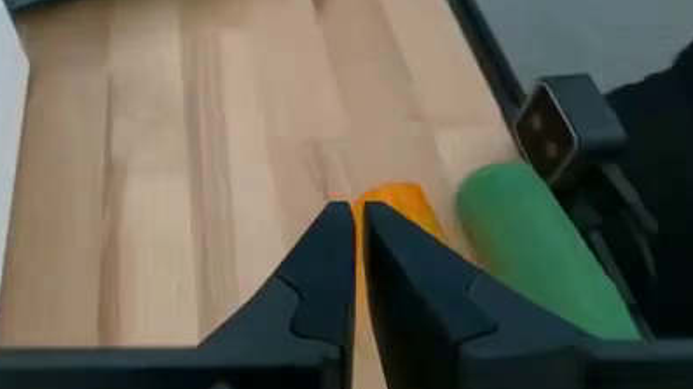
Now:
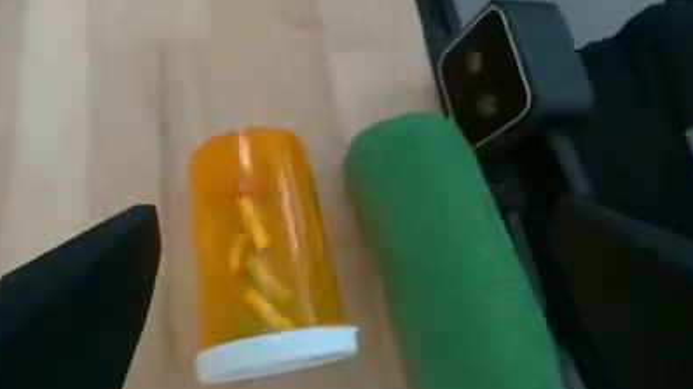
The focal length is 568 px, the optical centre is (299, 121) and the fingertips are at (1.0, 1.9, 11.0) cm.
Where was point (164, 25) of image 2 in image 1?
[317, 131]
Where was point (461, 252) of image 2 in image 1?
[549, 251]
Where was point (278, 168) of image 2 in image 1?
[410, 204]
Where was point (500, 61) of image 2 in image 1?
[552, 119]
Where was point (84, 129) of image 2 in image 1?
[276, 204]
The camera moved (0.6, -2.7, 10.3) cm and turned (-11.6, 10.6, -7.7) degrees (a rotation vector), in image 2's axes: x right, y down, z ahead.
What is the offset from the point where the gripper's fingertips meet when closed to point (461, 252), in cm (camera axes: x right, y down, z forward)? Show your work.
In image 1: (549, 251)
Lens distortion: small
Corrected for the turn = (549, 251) rotated by (11.6, -10.6, 7.7) degrees = (416, 153)
Parallax in y = 153 - 252 = -99 px
Pixels from centre = 153 - 121 = 32 px
Depth = (focal length · move down - pixels from centre · move ahead) / parallax = (568 · (-2.7) - 32 · 10.3) / (-99) = (-1533.6 - 329.6) / (-99) = -1863.2 / (-99) = 18.8 cm
Right of the camera = (x - centre x) · depth / focal length = (461 - 299) · 18.8 / 568 = 5.4 cm
Down from the camera = (y - centre y) · depth / focal length = (252 - 121) · 18.8 / 568 = 4.3 cm
Offset = (right, down, depth) - fingertips = (5.4, 4.3, 18.8) - (1.0, 1.9, 11.0) = (4.4, 2.4, 7.8) cm
Between the fingers? no
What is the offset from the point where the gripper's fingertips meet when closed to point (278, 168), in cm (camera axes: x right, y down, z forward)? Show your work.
In image 1: (410, 204)
Lens distortion: small
Corrected for the turn = (410, 204) rotated by (11.6, -10.6, 7.7) degrees = (299, 95)
Parallax in y = 95 - 168 = -73 px
Pixels from centre = 95 - 121 = -26 px
Depth = (focal length · move down - pixels from centre · move ahead) / parallax = (568 · (-2.7) - (-26) · 10.3) / (-73) = (-1533.6 - (-267.8)) / (-73) = -1265.8 / (-73) = 17.3 cm
Right of the camera = (x - centre x) · depth / focal length = (278 - 299) · 17.3 / 568 = -0.6 cm
Down from the camera = (y - centre y) · depth / focal length = (168 - 121) · 17.3 / 568 = 1.4 cm
Offset = (right, down, depth) - fingertips = (-0.6, 1.4, 17.3) - (1.0, 1.9, 11.0) = (-1.6, -0.5, 6.3) cm
Between the fingers? no
